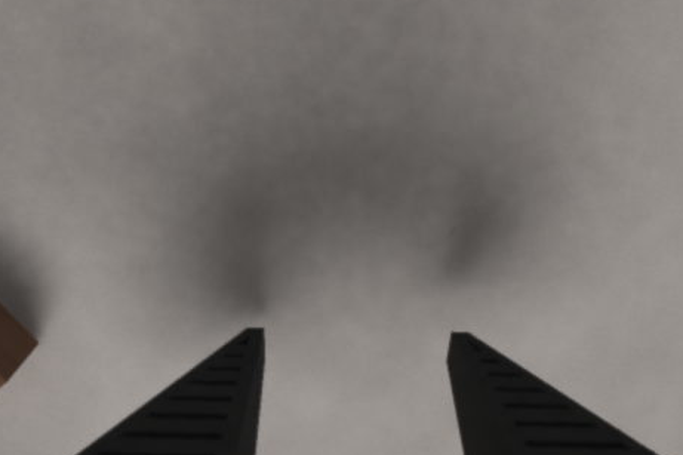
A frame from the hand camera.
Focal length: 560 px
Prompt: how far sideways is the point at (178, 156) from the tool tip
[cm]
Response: left: 4.5

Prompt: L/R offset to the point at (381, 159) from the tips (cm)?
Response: right: 0.6

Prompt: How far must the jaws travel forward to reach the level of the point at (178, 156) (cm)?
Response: 2.1

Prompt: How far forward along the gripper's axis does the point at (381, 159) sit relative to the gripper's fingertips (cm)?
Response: 2.9

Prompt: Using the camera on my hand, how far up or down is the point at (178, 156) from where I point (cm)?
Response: up: 4.2

